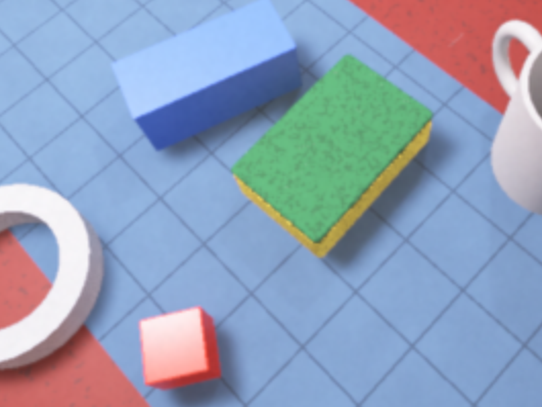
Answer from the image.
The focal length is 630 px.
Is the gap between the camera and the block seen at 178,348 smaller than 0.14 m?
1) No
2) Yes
1)
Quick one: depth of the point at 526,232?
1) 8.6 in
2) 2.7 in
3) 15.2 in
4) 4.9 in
3)
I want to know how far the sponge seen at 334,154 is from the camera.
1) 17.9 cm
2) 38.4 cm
2)
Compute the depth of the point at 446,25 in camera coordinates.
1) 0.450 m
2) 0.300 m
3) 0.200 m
1)
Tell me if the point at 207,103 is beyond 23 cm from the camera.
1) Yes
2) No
1)
